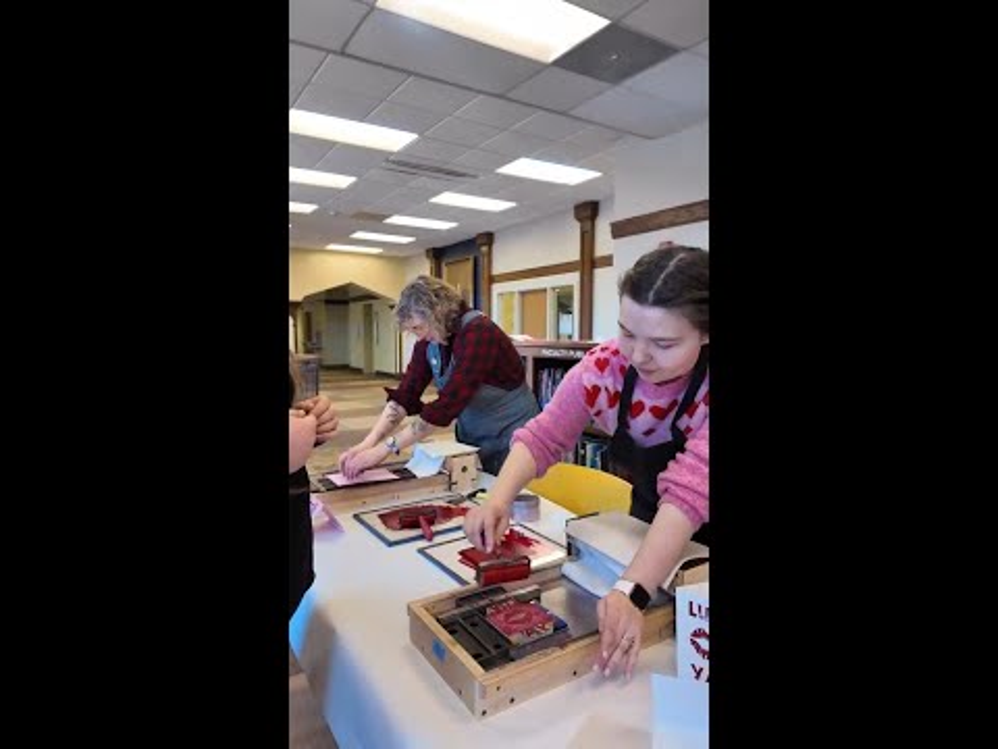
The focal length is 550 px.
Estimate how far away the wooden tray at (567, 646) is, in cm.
77.1
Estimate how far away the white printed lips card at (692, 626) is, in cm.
75.3
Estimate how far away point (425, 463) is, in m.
1.752
